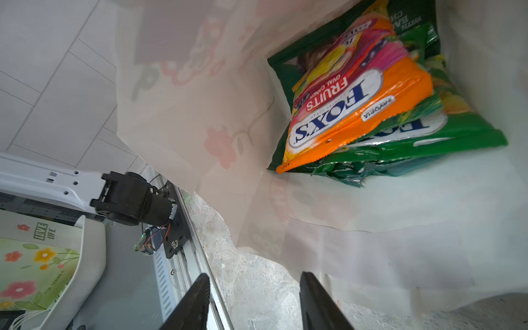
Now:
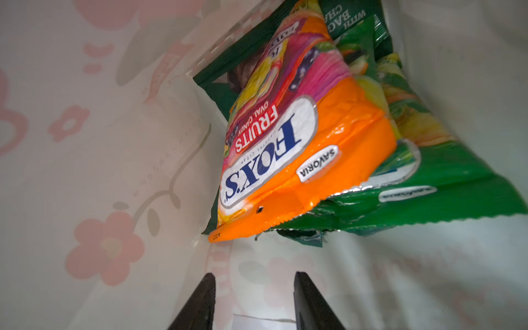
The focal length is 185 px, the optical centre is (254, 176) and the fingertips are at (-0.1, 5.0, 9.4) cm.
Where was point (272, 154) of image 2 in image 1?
[342, 106]
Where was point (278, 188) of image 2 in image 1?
[343, 128]
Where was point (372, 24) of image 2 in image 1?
[426, 29]
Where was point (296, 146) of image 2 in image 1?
[363, 98]
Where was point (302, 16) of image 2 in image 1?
[374, 17]
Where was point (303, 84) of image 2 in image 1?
[372, 62]
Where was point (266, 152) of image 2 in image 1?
[335, 107]
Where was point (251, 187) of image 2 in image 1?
[320, 130]
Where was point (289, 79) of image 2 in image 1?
[361, 59]
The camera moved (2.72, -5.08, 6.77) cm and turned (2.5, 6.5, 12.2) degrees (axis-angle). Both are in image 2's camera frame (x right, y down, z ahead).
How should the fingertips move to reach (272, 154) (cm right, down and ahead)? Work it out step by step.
In image 1: (342, 106)
Lens distortion: small, but non-square pixels can throw off triangulation
Depth ~ 11.1 cm
Right of the camera = (x - centre x) * depth / focal length = (272 - 254) * 11.1 / 185 = 1.1 cm
Down from the camera = (y - centre y) * depth / focal length = (154 - 176) * 11.1 / 185 = -1.3 cm
Offset = (right, down, depth) - fingertips = (1.1, -1.3, 11.1) - (-0.1, 5.0, 9.4) = (1.2, -6.3, 1.7) cm
Between the fingers? no
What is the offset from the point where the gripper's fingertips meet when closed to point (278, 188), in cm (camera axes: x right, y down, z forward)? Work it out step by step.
In image 1: (343, 128)
Lens distortion: small, but non-square pixels can throw off triangulation
Depth ~ 10.7 cm
Right of the camera = (x - centre x) * depth / focal length = (278 - 254) * 10.7 / 185 = 1.4 cm
Down from the camera = (y - centre y) * depth / focal length = (188 - 176) * 10.7 / 185 = 0.7 cm
Offset = (right, down, depth) - fingertips = (1.4, 0.7, 10.7) - (-0.1, 5.0, 9.4) = (1.5, -4.3, 1.3) cm
Between the fingers? no
